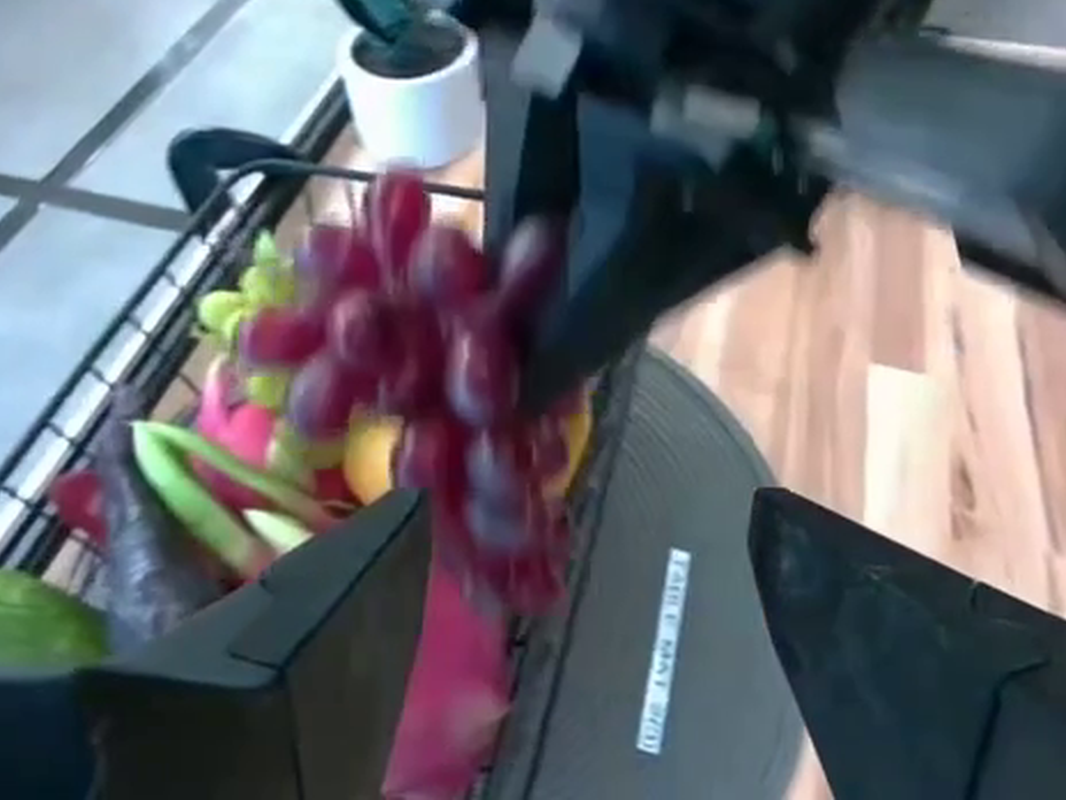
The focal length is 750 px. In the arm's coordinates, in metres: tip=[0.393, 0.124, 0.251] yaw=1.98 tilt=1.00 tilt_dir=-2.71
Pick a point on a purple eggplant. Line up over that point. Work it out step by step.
Purple eggplant: at (161, 585)
Going straight down, the gripper lands: below the image
Gap right in the image ≈ -0.139 m
Gap up in the image ≈ 0.045 m
Image right, in the arm's axes = (cos(yaw), sin(yaw)) = (cos(1.98), sin(1.98)) = (-0.398, 0.917)
Image up, in the arm's axes = (-sin(yaw), cos(yaw)) = (-0.917, -0.398)
Move = gap right × image right + gap up × image up = -0.139 × (-0.398, 0.917) + 0.045 × (-0.917, -0.398) = (0.014, -0.145) m
Target = tip + move = (0.393, 0.124) + (0.014, -0.145) = (0.407, -0.021) m
Distance to move = √(0.014² + (-0.145)²) = 0.146 m
Lined up already (within 0.02 m)? 0.146 ≥ 0.02, so no
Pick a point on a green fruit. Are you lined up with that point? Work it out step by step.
Green fruit: at (24, 626)
Going straight down, the gripper lands: below the image
Gap right in the image ≈ -0.192 m
Gap up in the image ≈ 0.037 m
Image right, in the arm's axes = (cos(yaw), sin(yaw)) = (cos(1.98), sin(1.98)) = (-0.398, 0.917)
Image up, in the arm's axes = (-sin(yaw), cos(yaw)) = (-0.917, -0.398)
Move = gap right × image right + gap up × image up = -0.192 × (-0.398, 0.917) + 0.037 × (-0.917, -0.398) = (0.042, -0.191) m
Target = tip + move = (0.393, 0.124) + (0.042, -0.191) = (0.435, -0.067) m
Distance to move = √(0.042² + (-0.191)²) = 0.196 m
Lined up (within 0.02 m)? 0.196 ≥ 0.02, so no
